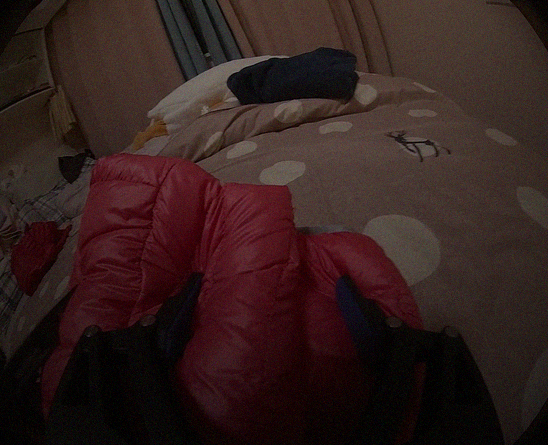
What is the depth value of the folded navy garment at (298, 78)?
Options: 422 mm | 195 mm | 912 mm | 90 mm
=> 422 mm
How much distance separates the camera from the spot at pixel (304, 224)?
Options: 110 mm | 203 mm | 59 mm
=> 203 mm
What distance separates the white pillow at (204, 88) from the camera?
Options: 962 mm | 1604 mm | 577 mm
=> 577 mm
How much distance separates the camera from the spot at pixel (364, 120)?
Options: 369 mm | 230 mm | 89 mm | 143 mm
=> 369 mm
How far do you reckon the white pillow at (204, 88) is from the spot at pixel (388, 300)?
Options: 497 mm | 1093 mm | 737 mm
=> 737 mm
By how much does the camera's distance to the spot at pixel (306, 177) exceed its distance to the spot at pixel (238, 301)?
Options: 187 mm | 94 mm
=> 187 mm
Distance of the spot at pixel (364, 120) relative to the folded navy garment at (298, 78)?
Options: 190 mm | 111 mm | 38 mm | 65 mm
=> 190 mm
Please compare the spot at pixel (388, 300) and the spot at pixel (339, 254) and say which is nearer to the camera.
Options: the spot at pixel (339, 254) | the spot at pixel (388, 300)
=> the spot at pixel (388, 300)
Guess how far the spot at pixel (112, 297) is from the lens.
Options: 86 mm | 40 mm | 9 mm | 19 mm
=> 86 mm
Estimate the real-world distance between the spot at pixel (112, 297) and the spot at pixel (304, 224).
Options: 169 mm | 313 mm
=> 169 mm
